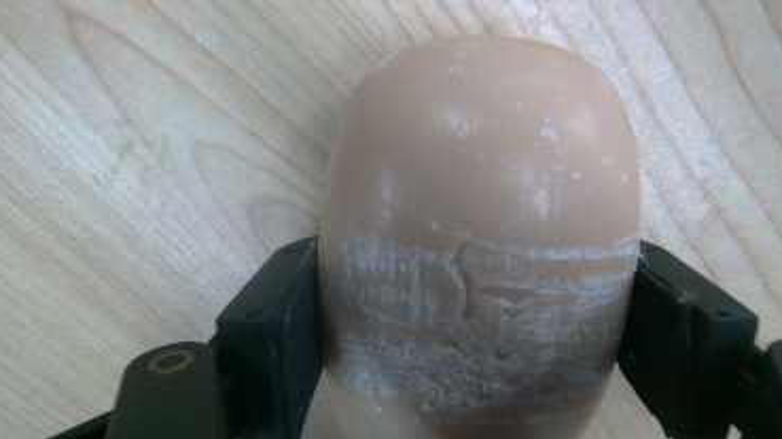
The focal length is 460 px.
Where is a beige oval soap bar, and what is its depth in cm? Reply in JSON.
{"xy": [480, 227], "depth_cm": 6.6}
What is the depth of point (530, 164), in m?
0.066
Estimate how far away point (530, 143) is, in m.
0.065
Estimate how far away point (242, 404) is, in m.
0.069
